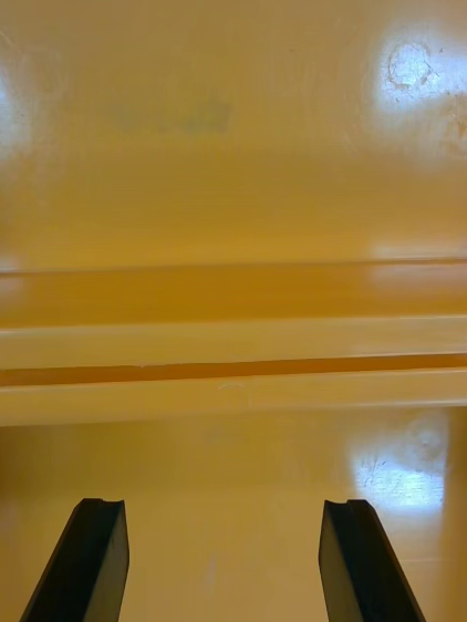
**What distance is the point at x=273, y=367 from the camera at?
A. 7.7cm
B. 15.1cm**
B. 15.1cm

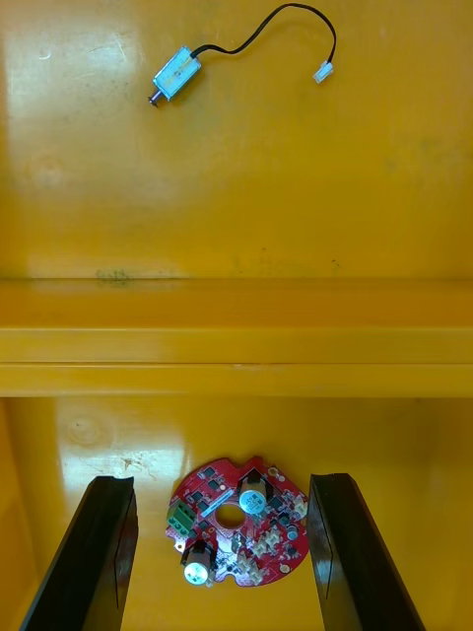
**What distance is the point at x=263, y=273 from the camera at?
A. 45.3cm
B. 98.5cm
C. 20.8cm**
C. 20.8cm

